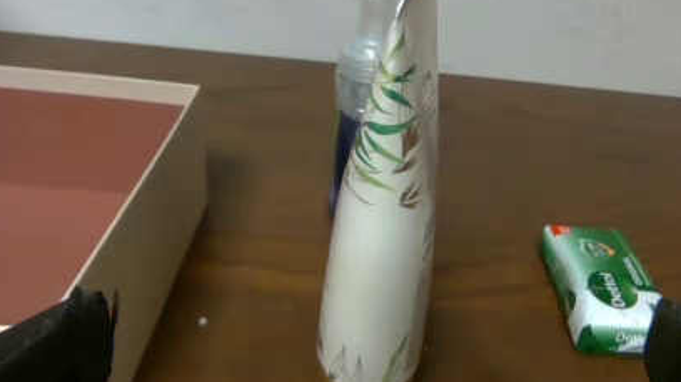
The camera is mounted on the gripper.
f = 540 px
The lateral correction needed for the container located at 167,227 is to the left.
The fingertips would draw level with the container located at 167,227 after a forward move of seventeen centimetres.
